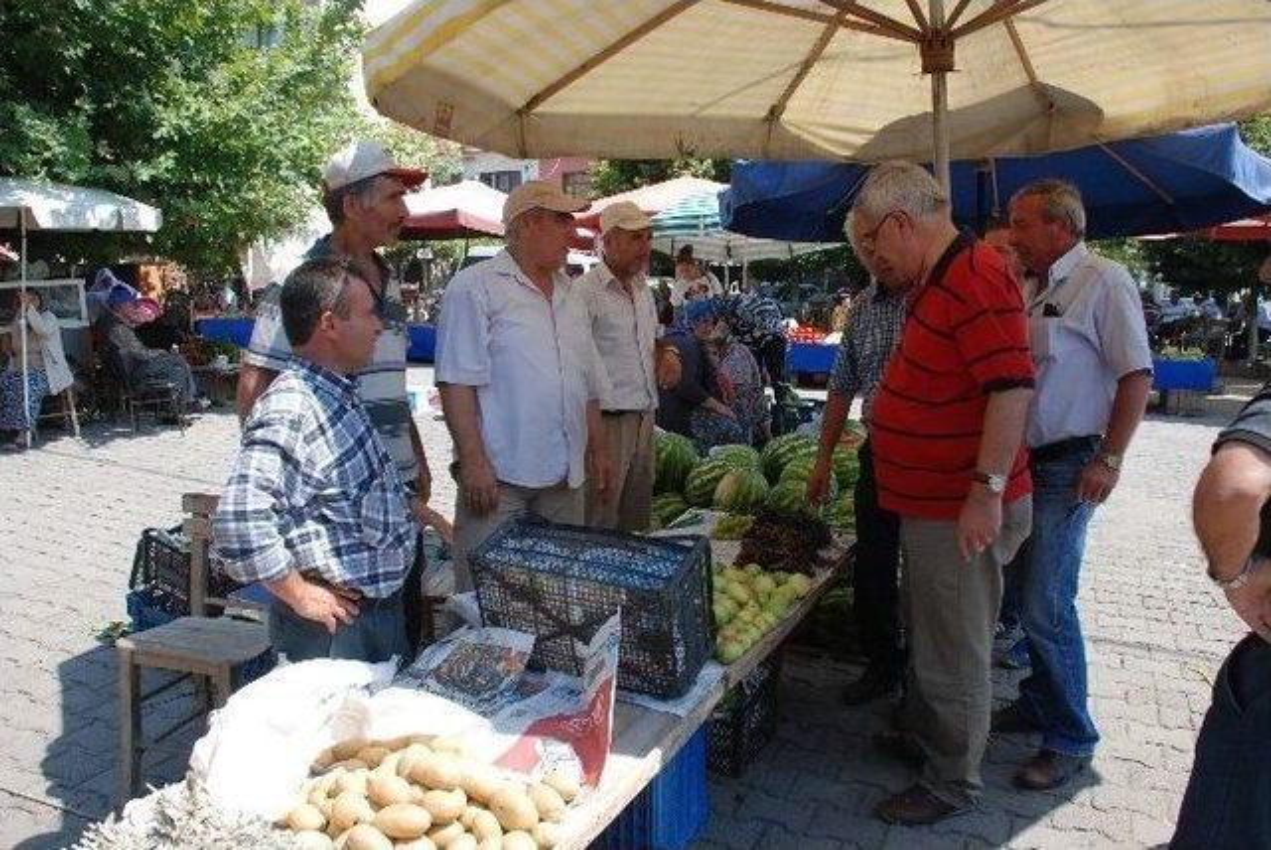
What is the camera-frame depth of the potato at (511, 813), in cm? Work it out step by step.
Opposite edges: (504, 785), (528, 849)
Actual size across the view ≈ 14.5 cm
Size in pixels = sqrt((528 - 504)^2 + (849 - 785)^2) = 68 px
Focal length ≈ 1000 px
Depth = focal length * actual size / size in pixels = 1000 * 14.5 / 68 = 213.2 cm
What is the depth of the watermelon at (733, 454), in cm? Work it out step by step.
Opposite edges: (707, 453), (760, 458)
Actual size across the view ≈ 31.1 cm
Size in pixels = sqrt((760 - 707)^2 + (458 - 453)^2) = 53 px
Depth = focal length * actual size / size in pixels = 1000 * 31.1 / 53 = 586.8 cm
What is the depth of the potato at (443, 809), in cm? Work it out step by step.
Opposite edges: (420, 804), (467, 804)
Actual size across the view ≈ 9.8 cm
Size in pixels = 467 - 420 = 47 px
Depth = focal length * actual size / size in pixels = 1000 * 9.8 / 47 = 208.5 cm
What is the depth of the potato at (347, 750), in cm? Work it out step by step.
Opposite edges: (332, 750), (368, 741)
Actual size across the view ≈ 8.5 cm
Size in pixels = sqrt((368 - 332)^2 + (750 - 741)^2) = 37 px
Depth = focal length * actual size / size in pixels = 1000 * 8.5 / 37 = 229.7 cm
